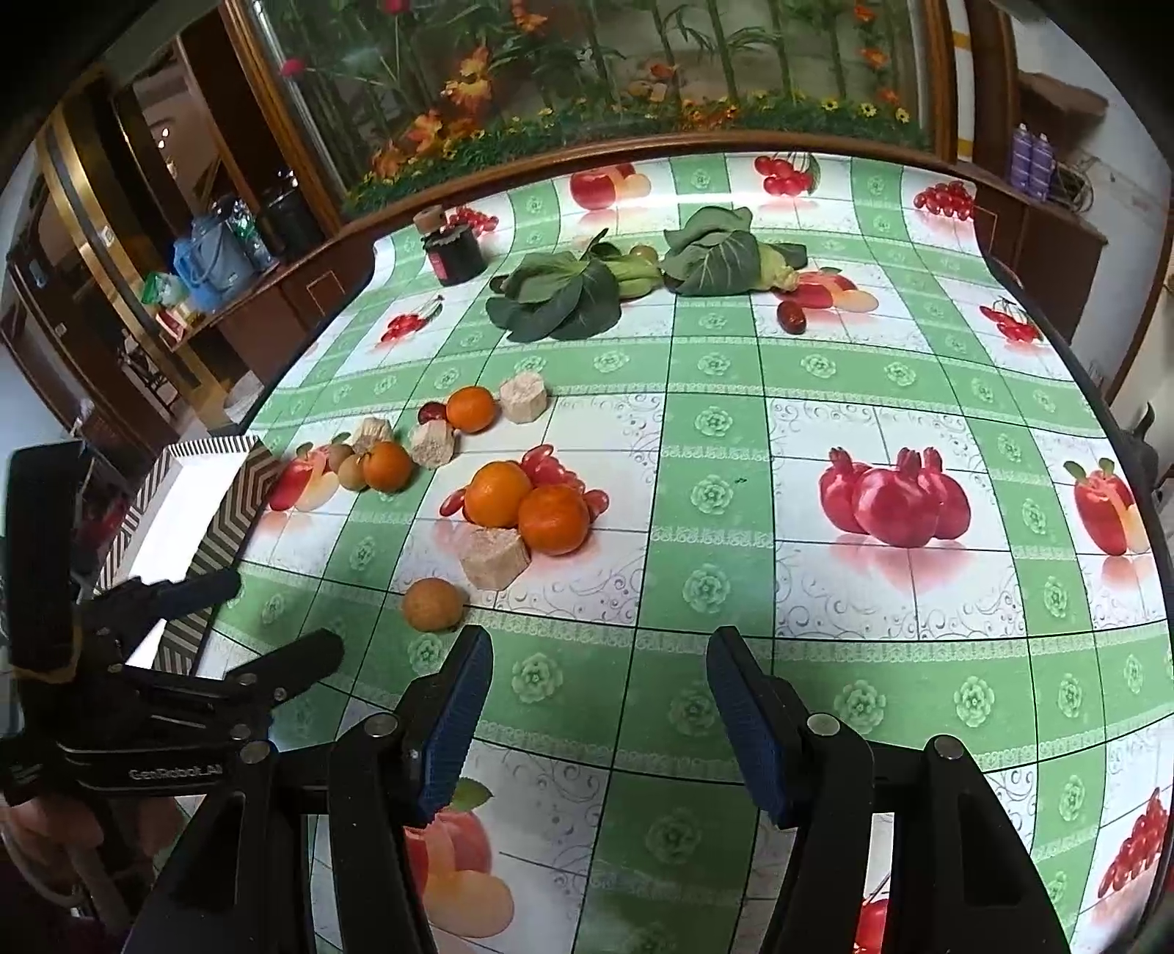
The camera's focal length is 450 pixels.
Q1. After turning the picture upside down, would the orange at [552, 514] end up nearer the top edge than the dark jar?
A1. yes

Q2. If the dark jar gets picked up only if it is not closer to the camera than the orange at [552, 514], does the dark jar get picked up?
A2. yes

Q3. Under the rule 'ignore the dark jar unless it is the nearer of it and the orange at [552, 514] to the lens', is the dark jar ignored?
A3. yes

